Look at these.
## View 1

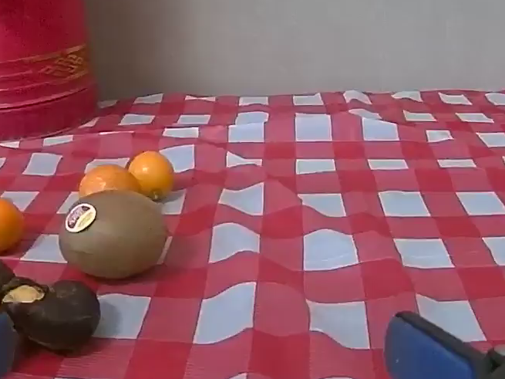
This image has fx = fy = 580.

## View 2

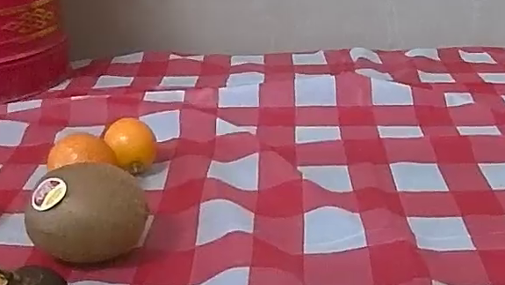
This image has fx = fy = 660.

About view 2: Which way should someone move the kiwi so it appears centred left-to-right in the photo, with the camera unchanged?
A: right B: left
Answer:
A
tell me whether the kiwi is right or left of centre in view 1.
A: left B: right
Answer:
A
